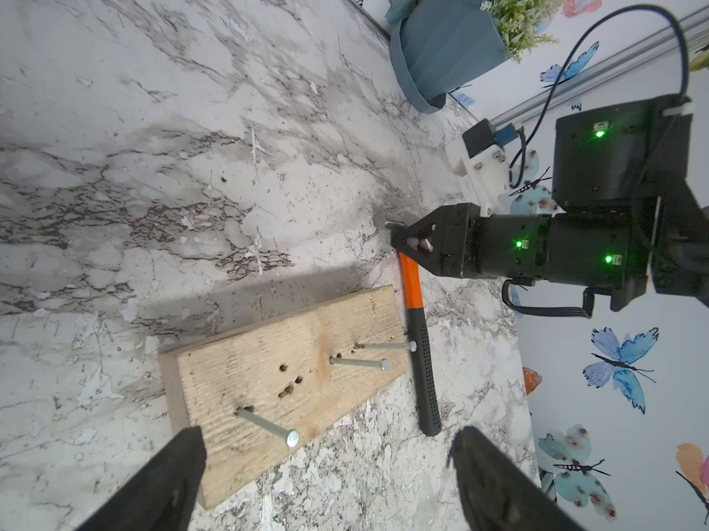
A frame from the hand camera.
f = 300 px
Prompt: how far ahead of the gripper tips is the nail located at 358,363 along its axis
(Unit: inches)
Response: ~4.0 in

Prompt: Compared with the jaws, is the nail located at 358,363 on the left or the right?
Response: Right

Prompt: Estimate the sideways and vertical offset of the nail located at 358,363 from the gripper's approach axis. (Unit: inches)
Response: 1.0 in to the right and 2.6 in down

